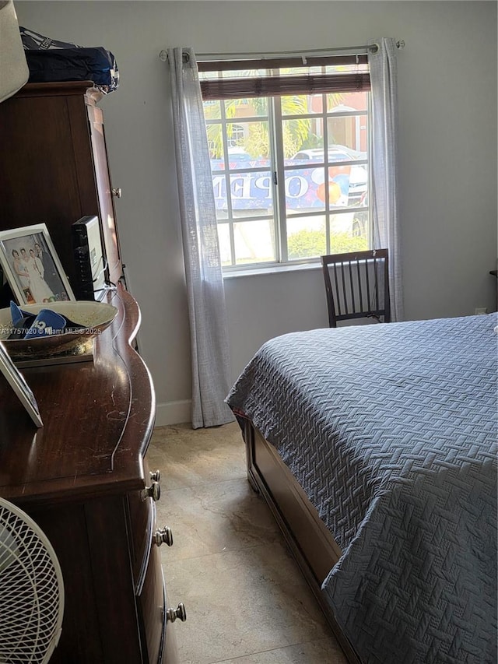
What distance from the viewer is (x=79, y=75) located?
2.16m

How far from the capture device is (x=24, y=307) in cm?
165

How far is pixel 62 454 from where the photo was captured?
1.05 meters

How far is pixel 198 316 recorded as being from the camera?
3484 millimetres

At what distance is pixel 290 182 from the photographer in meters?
3.64

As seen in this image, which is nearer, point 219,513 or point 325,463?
point 325,463

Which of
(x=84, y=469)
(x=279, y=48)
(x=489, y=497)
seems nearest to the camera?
(x=84, y=469)

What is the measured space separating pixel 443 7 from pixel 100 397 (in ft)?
10.8

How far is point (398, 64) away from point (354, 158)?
1.84 ft

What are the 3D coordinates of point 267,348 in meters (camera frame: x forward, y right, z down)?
(2.68, 0.08, 0.07)

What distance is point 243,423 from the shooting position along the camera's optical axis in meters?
2.85

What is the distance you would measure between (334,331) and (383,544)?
54.5 inches

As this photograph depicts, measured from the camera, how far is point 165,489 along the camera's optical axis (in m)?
2.95

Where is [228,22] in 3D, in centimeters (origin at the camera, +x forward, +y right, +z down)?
(329, -11, -164)

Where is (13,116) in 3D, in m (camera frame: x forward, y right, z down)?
(2.09, -0.79, -0.73)

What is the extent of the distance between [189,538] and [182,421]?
47.1 inches

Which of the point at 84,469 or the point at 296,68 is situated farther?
the point at 296,68

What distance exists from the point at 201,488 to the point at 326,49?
2425 millimetres

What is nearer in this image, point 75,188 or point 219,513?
point 75,188

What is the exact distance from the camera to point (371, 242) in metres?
3.79

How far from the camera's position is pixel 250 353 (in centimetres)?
372

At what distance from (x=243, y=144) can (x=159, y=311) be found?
1067 millimetres

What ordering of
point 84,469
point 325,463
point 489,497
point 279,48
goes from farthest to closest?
point 279,48
point 325,463
point 489,497
point 84,469
